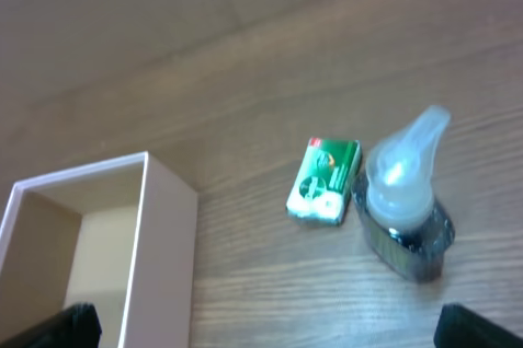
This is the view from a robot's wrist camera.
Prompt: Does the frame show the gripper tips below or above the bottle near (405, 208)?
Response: The gripper tips appear below the bottle near (405, 208) in the frame.

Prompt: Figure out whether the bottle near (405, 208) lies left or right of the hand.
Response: Easy: right.

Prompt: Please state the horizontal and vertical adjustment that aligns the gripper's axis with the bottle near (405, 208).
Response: Move the gripper 8.7 cm right and 2.7 cm down.

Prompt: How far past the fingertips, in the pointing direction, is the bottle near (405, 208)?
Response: Approx. 12.4 cm.

